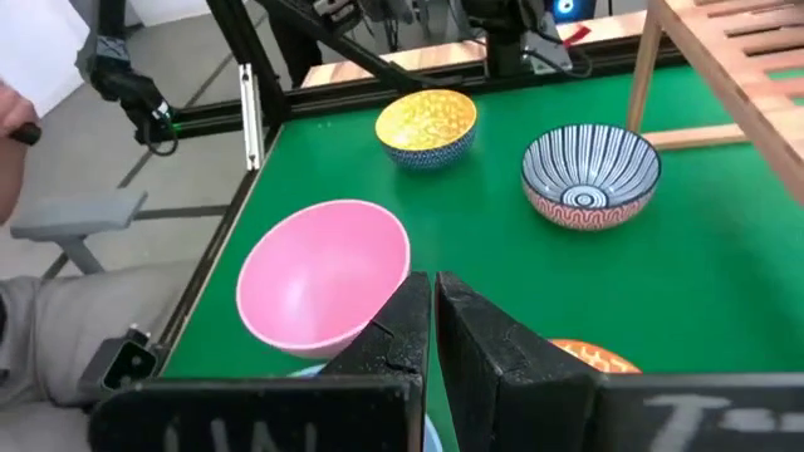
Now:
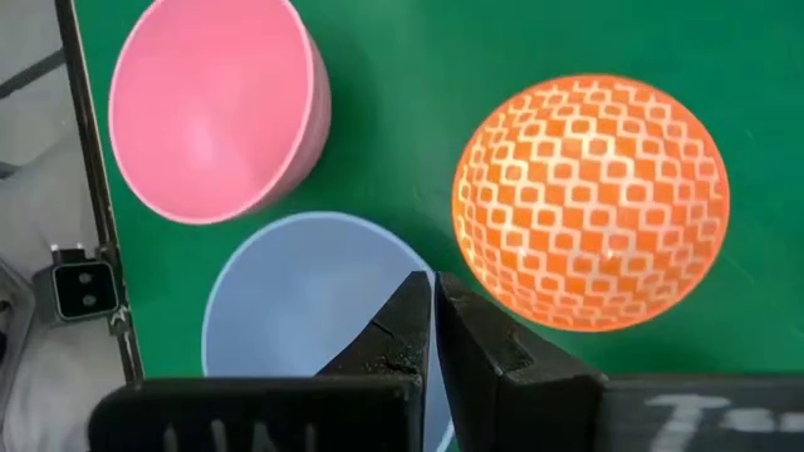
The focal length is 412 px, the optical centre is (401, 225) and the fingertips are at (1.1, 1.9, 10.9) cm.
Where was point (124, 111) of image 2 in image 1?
[257, 262]
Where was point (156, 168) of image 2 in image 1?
[257, 301]
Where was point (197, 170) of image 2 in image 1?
[283, 314]
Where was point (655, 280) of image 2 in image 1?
out of view
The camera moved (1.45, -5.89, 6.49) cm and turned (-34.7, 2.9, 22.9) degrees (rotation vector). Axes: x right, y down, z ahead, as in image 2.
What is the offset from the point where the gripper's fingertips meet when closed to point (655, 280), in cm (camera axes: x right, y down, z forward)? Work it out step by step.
Match in image 1: out of view, so can't triangulate
Depth ≈ 16.9 cm
Right of the camera ≈ 10.6 cm
Down from the camera ≈ 2.3 cm
From the fingertips = (right, down, depth) - fingertips = (10.6, 2.3, 16.9) - (1.1, 1.9, 10.9) = (9.5, 0.4, 6.0) cm
Between the fingers? no
